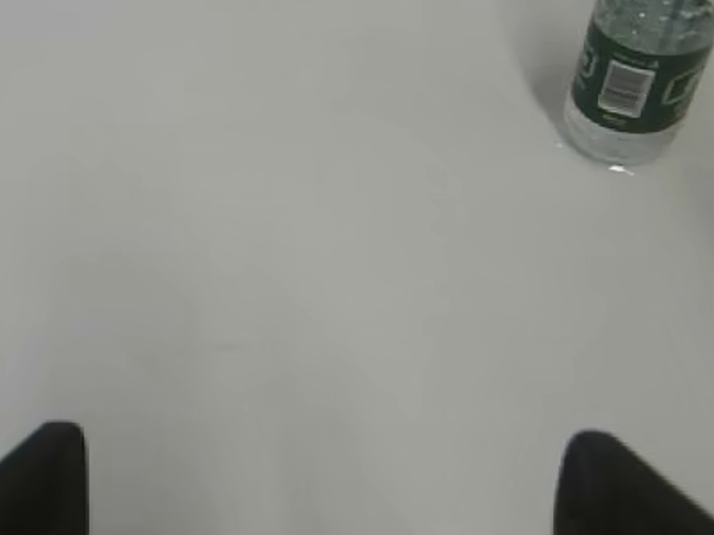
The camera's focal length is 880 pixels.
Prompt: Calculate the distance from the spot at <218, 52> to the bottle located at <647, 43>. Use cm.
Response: Estimated: 25.7 centimeters.

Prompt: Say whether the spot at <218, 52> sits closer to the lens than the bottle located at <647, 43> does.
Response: Nope.

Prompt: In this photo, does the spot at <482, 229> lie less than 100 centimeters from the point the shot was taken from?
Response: Yep.

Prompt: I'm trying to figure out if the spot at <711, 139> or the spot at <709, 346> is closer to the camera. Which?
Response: The nearer one is the spot at <709, 346>.

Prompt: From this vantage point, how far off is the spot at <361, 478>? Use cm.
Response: Depth: 37.2 centimeters.

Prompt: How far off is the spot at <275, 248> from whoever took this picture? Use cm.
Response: I'd estimate 44.7 centimeters.

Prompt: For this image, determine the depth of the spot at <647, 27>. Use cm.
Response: Around 42.1 centimeters.

